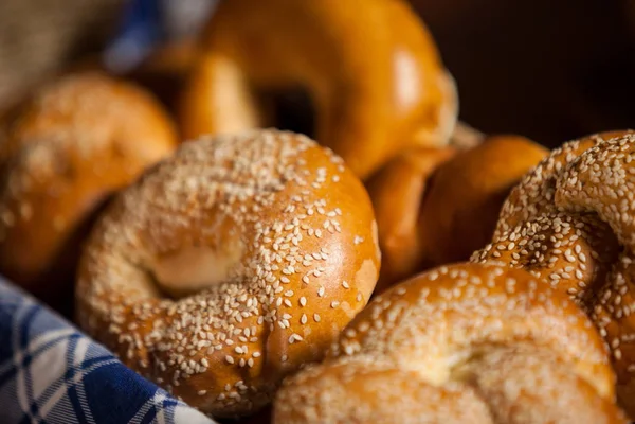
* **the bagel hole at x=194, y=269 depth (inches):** 13.2
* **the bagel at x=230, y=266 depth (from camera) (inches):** 12.8
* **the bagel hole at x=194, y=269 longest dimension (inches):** 1.2
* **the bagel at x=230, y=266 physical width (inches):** 3.9
